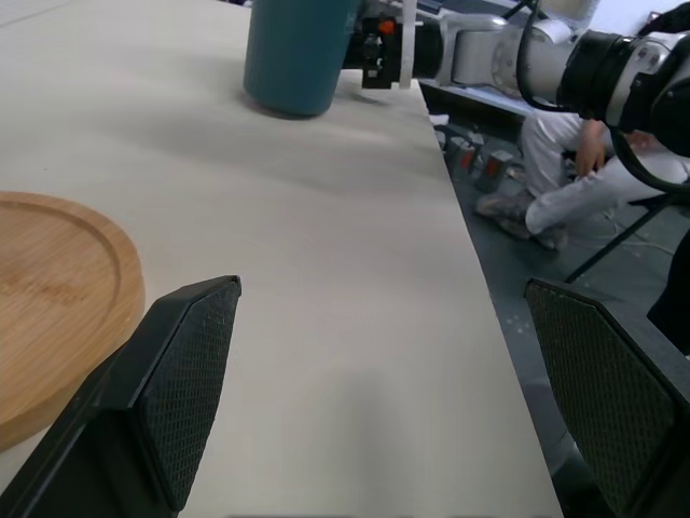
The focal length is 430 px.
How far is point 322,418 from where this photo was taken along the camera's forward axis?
0.161 meters

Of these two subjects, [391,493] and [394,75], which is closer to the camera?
[391,493]

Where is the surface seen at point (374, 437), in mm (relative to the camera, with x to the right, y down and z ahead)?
(11, 67, 159)

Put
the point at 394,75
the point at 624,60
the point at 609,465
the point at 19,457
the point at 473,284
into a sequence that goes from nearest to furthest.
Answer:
the point at 609,465
the point at 19,457
the point at 473,284
the point at 624,60
the point at 394,75

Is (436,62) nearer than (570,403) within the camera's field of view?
No

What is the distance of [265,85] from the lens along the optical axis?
0.357m

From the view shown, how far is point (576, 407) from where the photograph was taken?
0.079 m

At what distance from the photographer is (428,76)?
414 mm

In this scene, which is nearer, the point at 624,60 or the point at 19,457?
the point at 19,457

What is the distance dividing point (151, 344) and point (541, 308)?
8.0 centimetres

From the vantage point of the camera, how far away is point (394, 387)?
0.179 metres

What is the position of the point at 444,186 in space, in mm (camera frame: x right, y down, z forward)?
(78, -58, 333)

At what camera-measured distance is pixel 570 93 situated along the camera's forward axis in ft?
1.116

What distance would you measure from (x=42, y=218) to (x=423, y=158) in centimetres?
27.5

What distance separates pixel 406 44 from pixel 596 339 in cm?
37.3

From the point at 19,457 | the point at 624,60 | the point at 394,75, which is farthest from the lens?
the point at 394,75

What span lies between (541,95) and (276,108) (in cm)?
22.8

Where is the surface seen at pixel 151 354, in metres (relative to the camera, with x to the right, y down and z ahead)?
(-0.029, 0.014, 0.063)

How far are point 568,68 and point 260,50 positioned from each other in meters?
0.248

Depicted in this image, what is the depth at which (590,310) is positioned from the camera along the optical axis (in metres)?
0.076

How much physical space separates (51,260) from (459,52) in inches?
14.56

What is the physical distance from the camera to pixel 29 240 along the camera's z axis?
0.581 feet

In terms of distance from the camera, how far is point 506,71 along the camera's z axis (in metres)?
0.372
